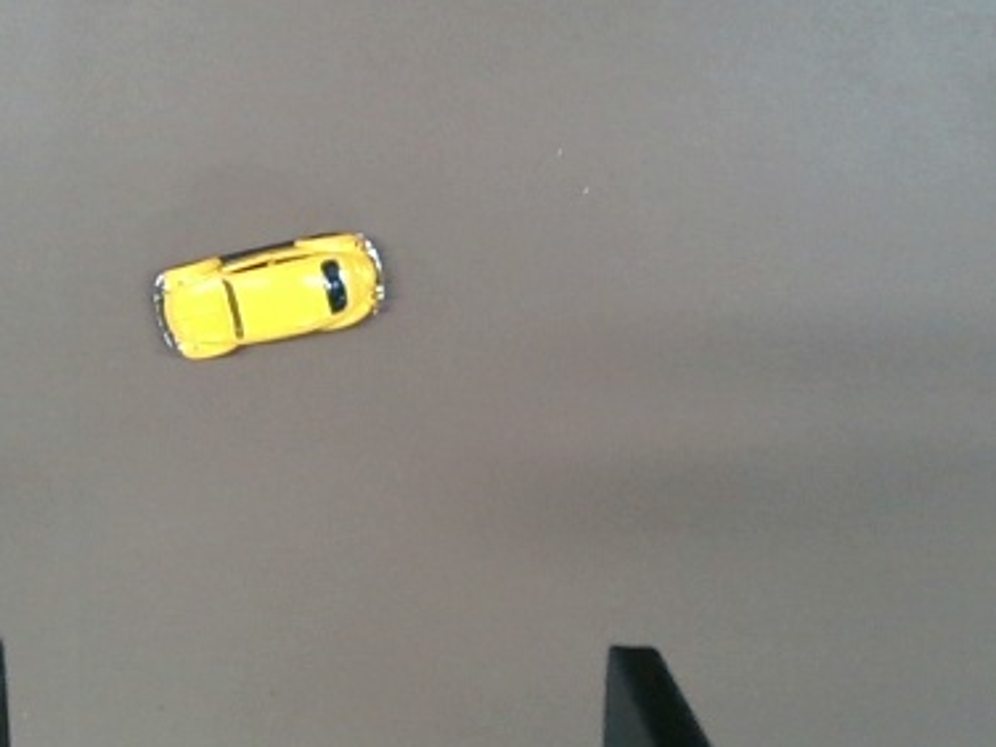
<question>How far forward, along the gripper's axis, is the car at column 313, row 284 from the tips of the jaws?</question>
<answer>325mm</answer>
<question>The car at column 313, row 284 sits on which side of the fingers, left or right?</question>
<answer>left</answer>
